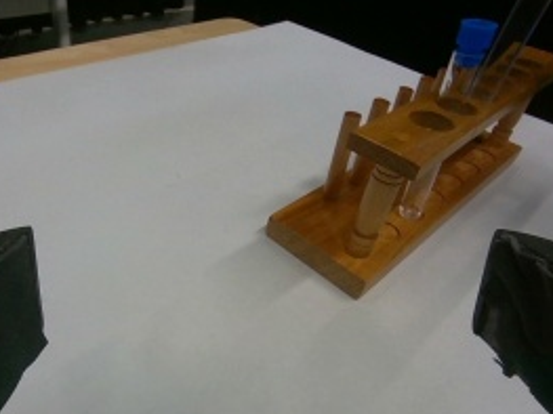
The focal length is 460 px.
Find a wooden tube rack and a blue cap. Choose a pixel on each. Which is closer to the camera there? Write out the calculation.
Wooden tube rack: pixel (343, 230), depth ~ 26.3 cm
Blue cap: pixel (476, 34), depth ~ 21.7 cm
Compare the depths: 21.7 < 26.3
Answer: blue cap
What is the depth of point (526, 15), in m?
0.23
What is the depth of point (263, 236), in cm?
27.6
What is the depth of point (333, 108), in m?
0.42
